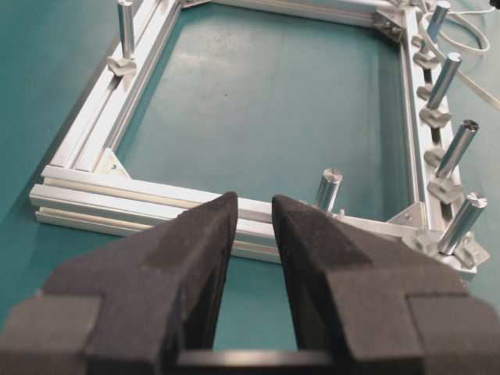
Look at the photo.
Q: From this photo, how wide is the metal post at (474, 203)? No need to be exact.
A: Around 1 cm.
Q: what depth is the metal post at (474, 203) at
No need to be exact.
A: Around 30 cm.
